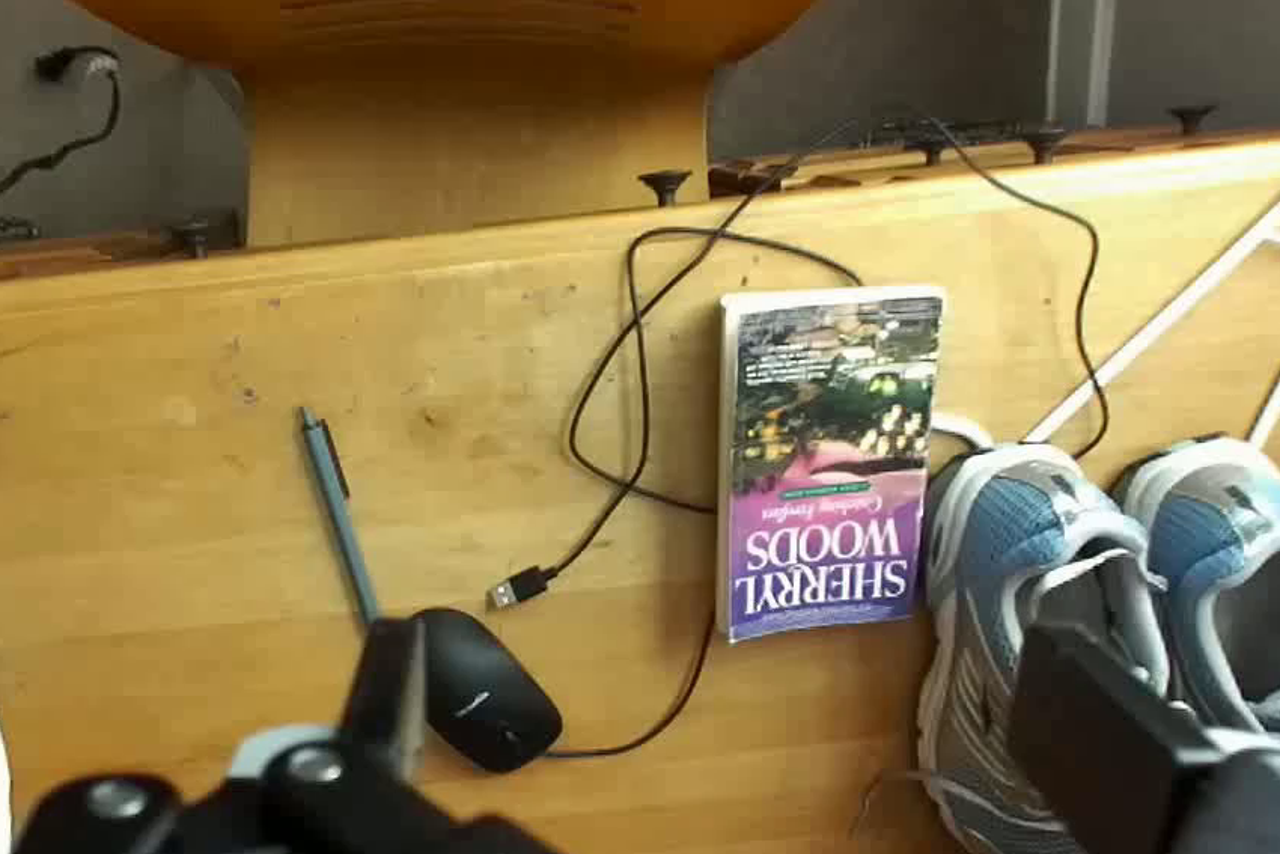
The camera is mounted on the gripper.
If the arms must not cross, with one working from the image's left and the other from its right, which object goes to the left arm, the grey pen at (320, 443) or the purple paperback at (828, 348)? -> the grey pen
If the purple paperback at (828, 348) is to end up where the grey pen at (320, 443) is now, must it go right or left in the camera view? -> left
If the photo were a map with north at the top, would the purple paperback at (828, 348) be north of the black mouse at (493, 714)? -> yes
